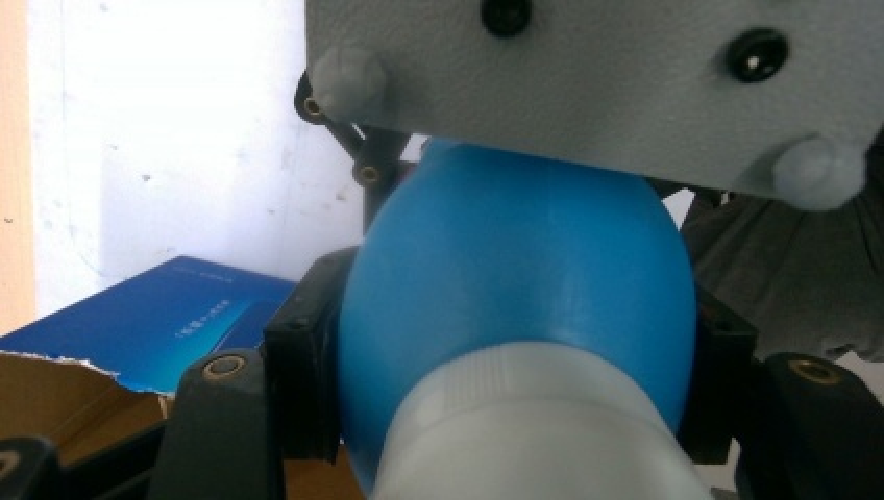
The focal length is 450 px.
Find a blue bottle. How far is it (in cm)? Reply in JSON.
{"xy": [524, 248], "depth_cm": 6.7}
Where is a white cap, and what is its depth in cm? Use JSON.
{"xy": [526, 421], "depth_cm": 5.0}
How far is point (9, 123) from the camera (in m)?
0.359
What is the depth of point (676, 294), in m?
0.073
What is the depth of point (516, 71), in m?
0.064
